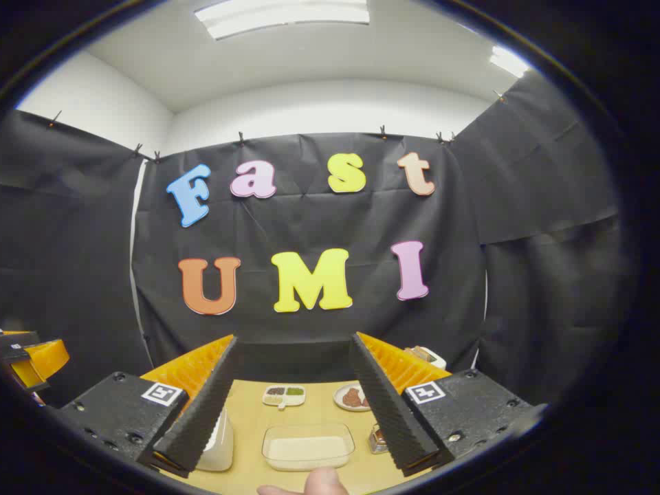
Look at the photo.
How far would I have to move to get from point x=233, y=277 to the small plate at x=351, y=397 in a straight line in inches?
Around 31.3 inches.
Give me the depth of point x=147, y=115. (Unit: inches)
Around 40.1 inches.
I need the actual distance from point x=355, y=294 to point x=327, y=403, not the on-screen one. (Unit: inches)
Around 22.1 inches.
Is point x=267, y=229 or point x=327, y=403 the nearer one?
Point x=327, y=403.
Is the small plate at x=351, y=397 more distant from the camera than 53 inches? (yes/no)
No.
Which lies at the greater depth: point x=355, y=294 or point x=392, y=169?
Point x=392, y=169.
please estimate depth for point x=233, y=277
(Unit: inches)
Around 37.5 inches.
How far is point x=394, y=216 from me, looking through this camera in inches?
Around 42.7 inches.
